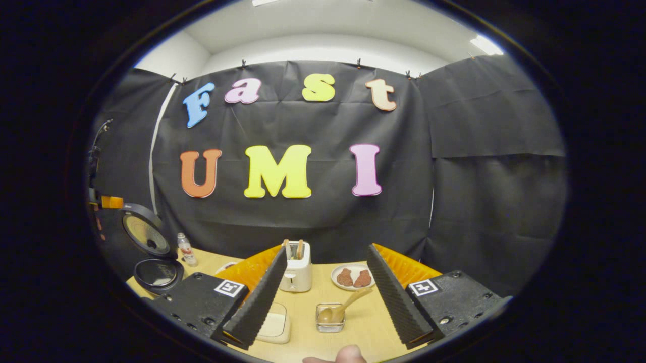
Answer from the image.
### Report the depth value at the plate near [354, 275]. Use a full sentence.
In this image, the depth of the plate near [354, 275] is roughly 23.2 inches.

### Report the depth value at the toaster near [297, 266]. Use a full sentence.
In this image, the depth of the toaster near [297, 266] is roughly 18.5 inches.

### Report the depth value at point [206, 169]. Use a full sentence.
In this image, the depth of point [206, 169] is roughly 30.1 inches.

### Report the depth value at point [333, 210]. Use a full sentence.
In this image, the depth of point [333, 210] is roughly 33.4 inches.

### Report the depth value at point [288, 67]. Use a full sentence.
In this image, the depth of point [288, 67] is roughly 31.9 inches.

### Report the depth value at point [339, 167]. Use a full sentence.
In this image, the depth of point [339, 167] is roughly 34.0 inches.

